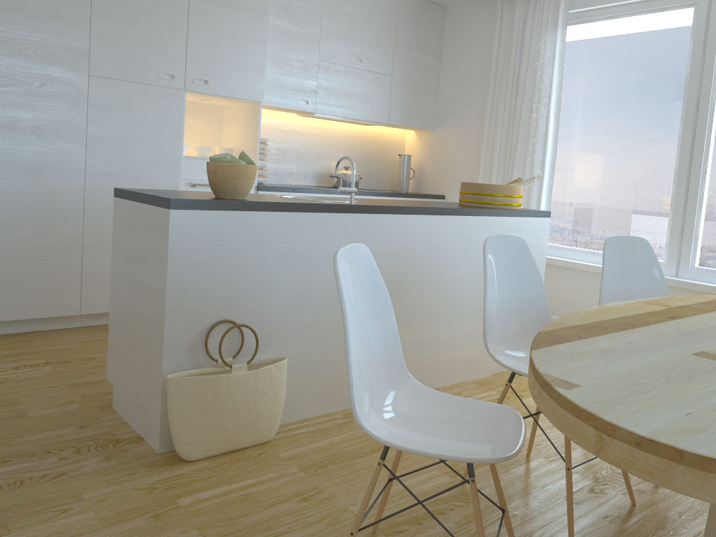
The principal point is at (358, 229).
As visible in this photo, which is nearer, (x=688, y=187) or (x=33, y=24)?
(x=33, y=24)

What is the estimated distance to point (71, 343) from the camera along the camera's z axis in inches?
139

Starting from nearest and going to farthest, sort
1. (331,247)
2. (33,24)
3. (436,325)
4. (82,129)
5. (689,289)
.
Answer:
(331,247)
(436,325)
(33,24)
(82,129)
(689,289)

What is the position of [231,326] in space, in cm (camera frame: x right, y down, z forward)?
(-50, 38, 243)

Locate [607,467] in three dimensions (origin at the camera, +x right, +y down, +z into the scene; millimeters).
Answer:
(996, 948, 2465)

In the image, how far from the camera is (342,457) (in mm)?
2378

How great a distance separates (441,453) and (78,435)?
1636mm

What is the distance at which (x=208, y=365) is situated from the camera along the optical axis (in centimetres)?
239

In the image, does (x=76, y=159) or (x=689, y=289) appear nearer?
(x=76, y=159)

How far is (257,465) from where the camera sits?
7.44ft

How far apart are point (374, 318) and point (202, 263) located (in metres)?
0.87

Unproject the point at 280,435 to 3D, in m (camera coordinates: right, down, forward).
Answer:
(-0.32, 0.84, 2.53)

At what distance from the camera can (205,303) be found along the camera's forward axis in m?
2.35

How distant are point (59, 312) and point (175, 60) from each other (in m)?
1.73

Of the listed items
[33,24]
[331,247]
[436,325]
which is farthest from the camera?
[33,24]

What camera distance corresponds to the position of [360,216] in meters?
2.79

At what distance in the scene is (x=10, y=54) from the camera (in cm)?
341

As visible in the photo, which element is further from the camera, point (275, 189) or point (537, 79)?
point (537, 79)

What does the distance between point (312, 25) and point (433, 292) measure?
2.68 m

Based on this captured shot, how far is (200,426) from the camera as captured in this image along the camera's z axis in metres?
2.24

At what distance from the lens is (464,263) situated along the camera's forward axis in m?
3.29

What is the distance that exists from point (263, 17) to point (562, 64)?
7.60ft

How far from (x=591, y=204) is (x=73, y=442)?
3.88m
